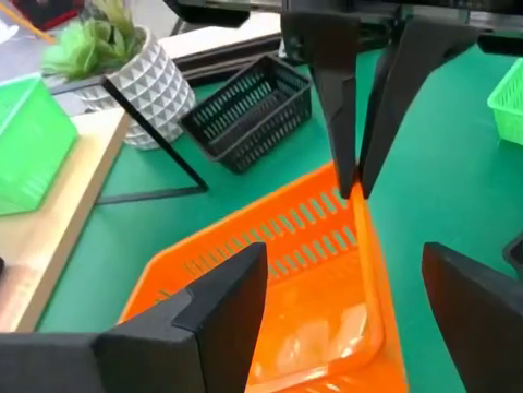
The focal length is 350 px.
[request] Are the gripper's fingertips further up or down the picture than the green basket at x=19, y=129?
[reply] down
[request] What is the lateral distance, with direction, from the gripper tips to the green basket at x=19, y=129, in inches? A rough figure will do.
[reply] left: 9 inches
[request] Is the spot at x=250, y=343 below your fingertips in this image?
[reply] yes
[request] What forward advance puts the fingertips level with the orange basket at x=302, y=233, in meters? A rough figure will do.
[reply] 0.10 meters
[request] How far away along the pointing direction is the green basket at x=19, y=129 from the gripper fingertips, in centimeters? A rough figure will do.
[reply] 18 centimeters
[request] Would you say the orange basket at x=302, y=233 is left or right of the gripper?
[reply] left
